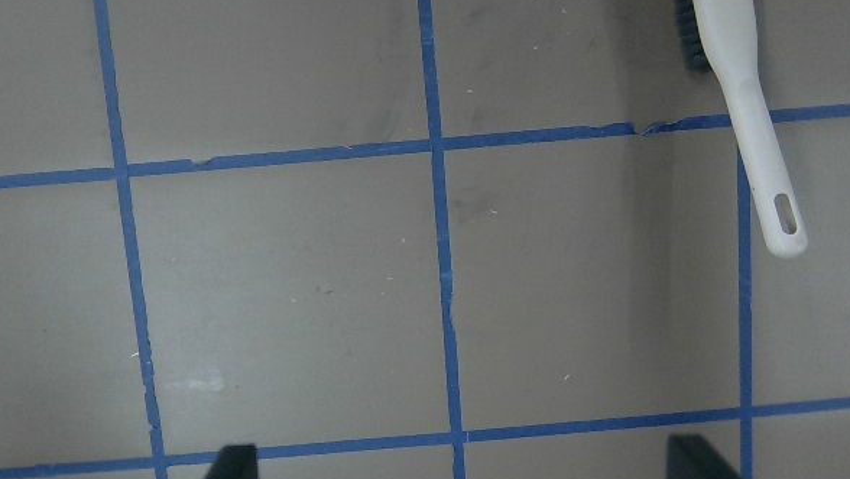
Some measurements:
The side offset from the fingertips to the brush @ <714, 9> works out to 194mm right.
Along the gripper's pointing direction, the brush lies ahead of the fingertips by 315mm.
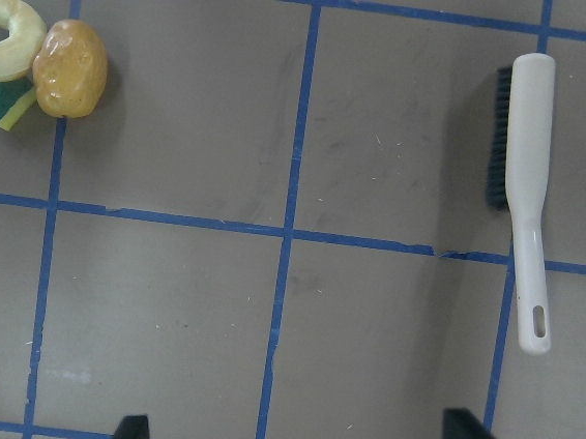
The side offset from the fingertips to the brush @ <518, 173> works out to 226mm right.
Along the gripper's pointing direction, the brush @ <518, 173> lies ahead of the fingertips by 296mm.
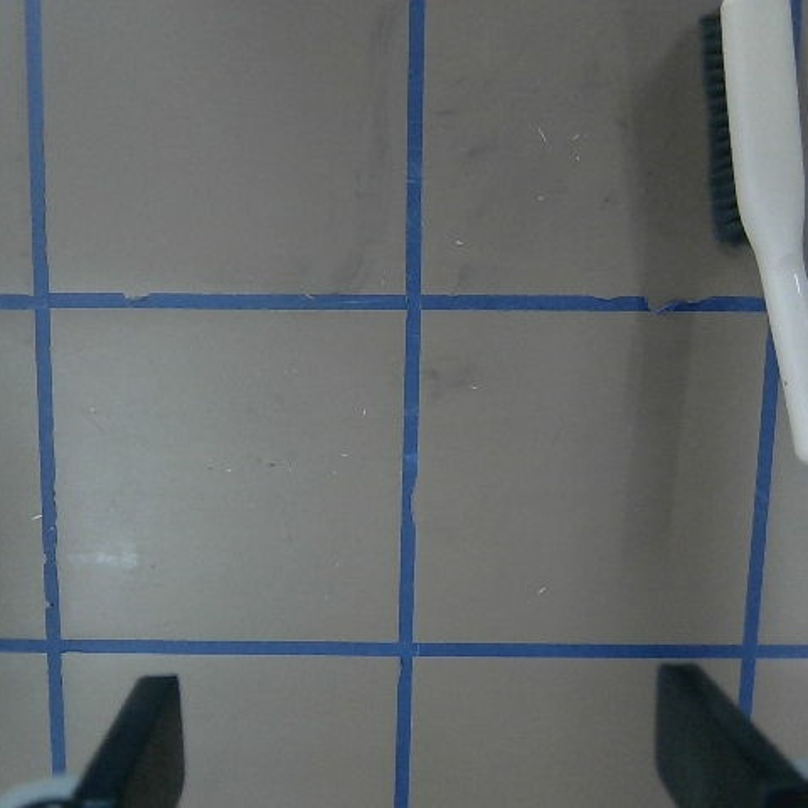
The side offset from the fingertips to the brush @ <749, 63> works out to 209mm right.
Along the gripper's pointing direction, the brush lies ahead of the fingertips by 308mm.
